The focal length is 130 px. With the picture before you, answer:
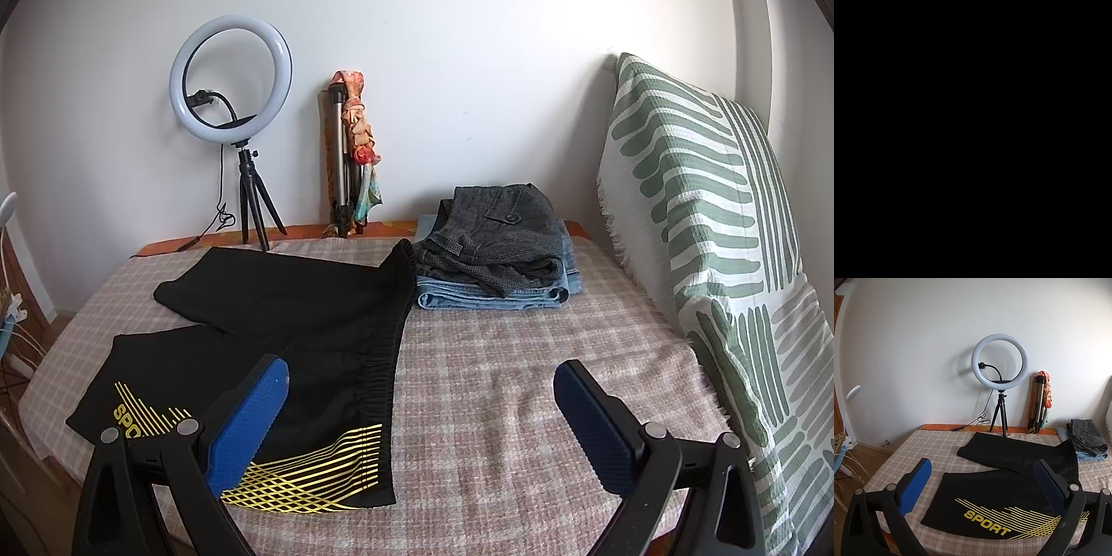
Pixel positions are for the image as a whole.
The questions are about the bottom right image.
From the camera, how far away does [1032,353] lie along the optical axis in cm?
46.0

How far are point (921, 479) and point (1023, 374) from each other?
1.519 feet

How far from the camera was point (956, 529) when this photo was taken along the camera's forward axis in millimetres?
187

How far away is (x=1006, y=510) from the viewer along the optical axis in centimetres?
22.5

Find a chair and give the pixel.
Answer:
(836, 465)

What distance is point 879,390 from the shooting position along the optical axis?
620 mm

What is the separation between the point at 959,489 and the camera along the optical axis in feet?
0.940

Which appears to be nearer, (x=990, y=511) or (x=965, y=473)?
(x=990, y=511)

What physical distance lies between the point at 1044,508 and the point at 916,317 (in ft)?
2.733

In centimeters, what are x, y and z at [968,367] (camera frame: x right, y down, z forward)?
(-1.8, -20.6, 52.0)

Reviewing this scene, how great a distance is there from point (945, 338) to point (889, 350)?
322 millimetres

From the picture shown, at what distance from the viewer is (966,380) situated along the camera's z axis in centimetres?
54.4

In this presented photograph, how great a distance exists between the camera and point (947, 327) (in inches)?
18.04

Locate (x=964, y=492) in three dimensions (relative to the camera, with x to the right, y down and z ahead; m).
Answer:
(-0.023, 0.179, 0.276)

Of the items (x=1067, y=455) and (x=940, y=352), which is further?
(x=940, y=352)

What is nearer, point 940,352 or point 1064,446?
point 1064,446

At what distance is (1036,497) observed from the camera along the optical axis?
0.244 metres

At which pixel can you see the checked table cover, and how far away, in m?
[918,449], 0.436 m

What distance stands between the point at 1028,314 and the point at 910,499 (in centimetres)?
63.9

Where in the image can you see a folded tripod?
(1037, 402)
